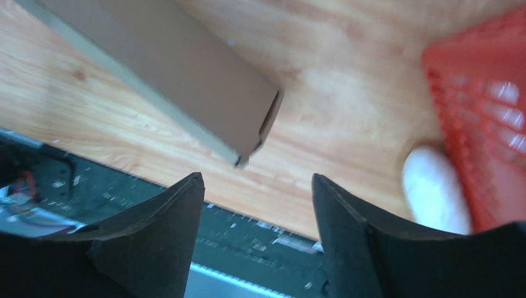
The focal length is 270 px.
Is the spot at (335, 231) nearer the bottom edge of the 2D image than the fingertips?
yes
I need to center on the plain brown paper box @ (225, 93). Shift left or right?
left
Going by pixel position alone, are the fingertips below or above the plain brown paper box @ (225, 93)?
below
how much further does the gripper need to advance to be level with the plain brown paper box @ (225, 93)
90 millimetres
